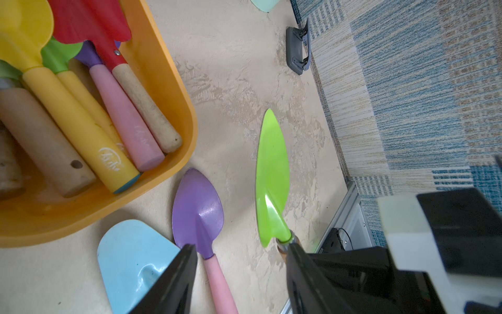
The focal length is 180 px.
Q: Horizontal alignment with the wooden handle located at (166, 135) requires moving which way, left or right?
A: left
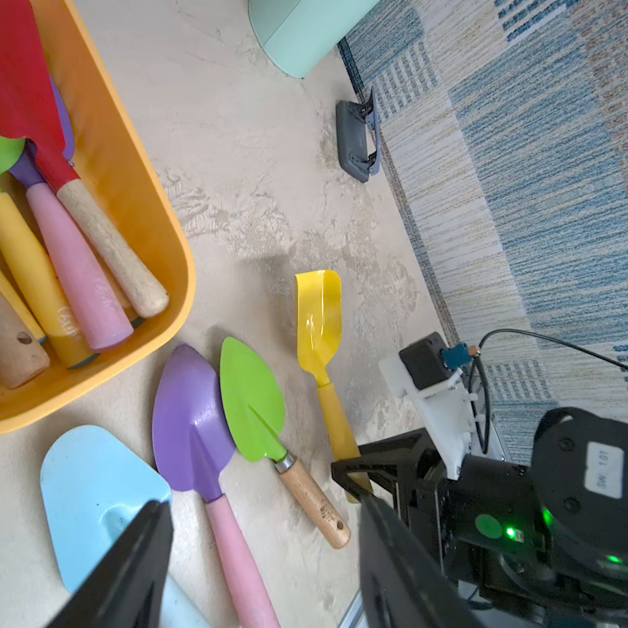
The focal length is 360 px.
Q: Horizontal alignment with the yellow shovel located at (318, 329) requires moving which way, left or right?
A: right
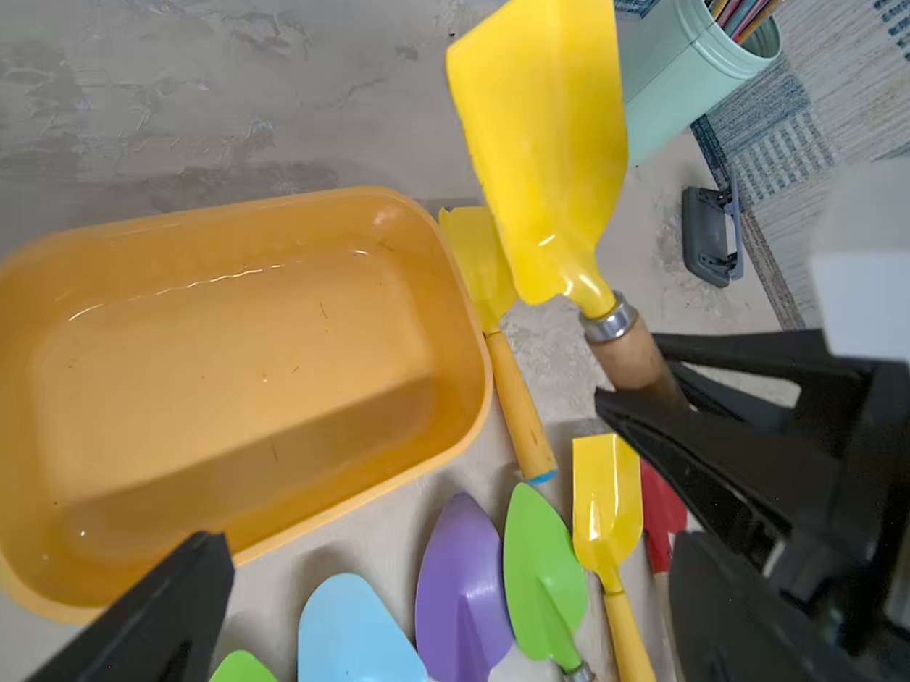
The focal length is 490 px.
Q: Horizontal alignment with the yellow toy shovel located at (608, 517) requires moving which way, left or right?
A: right
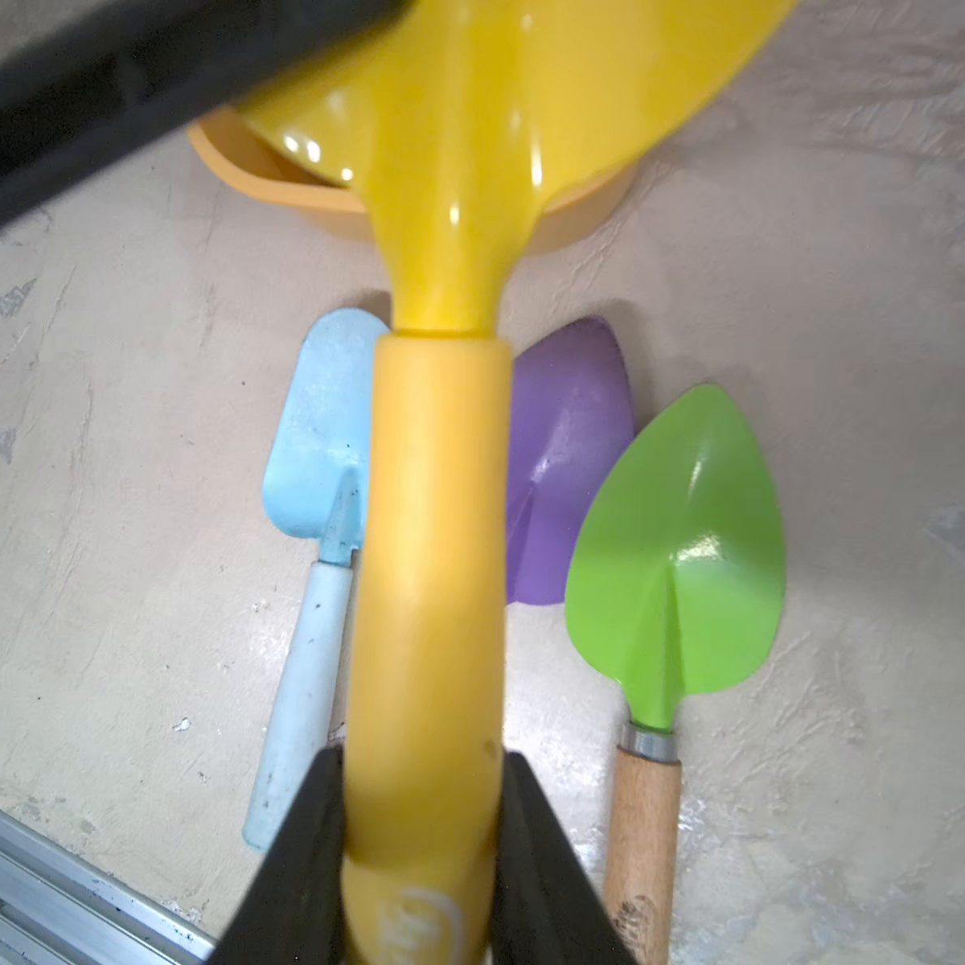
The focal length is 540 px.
Q: Horizontal alignment with the purple shovel located at (575, 427) requires moving which way, left or right?
A: right
